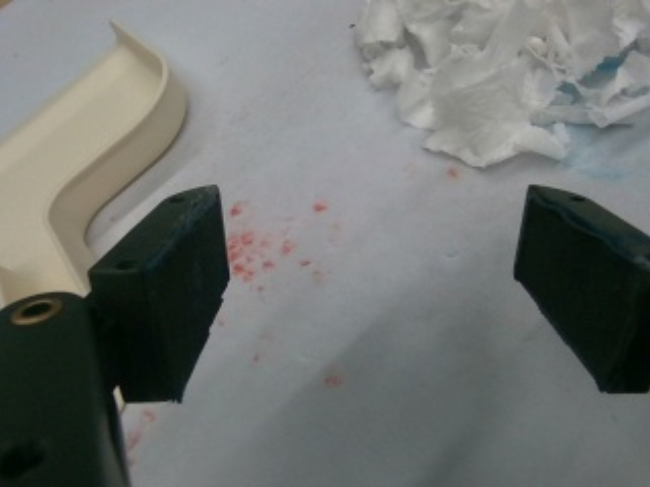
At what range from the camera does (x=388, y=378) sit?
0.12m

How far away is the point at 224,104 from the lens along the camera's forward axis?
7.73 inches

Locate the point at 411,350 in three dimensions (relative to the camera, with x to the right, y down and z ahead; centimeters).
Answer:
(2.3, 2.9, 11.8)

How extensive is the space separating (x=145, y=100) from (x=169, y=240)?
0.520 feet

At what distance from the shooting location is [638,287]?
0.218ft

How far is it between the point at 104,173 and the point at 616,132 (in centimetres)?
18.2

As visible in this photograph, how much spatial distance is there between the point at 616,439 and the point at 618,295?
4.5 cm

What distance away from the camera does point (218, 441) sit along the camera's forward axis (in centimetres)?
12.3

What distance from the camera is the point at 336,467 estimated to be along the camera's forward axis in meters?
0.11

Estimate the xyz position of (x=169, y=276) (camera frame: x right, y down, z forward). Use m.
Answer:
(-0.028, 0.006, 0.080)

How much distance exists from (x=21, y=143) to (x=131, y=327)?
0.20 meters

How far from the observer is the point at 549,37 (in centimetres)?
14.3

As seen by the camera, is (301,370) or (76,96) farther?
(76,96)

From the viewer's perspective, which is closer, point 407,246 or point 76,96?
point 407,246

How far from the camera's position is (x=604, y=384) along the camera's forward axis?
7.5 cm

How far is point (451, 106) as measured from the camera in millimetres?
151

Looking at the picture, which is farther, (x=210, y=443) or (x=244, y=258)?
(x=244, y=258)

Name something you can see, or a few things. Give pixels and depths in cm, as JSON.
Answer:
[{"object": "paper", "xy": [516, 70], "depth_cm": 14.7}]
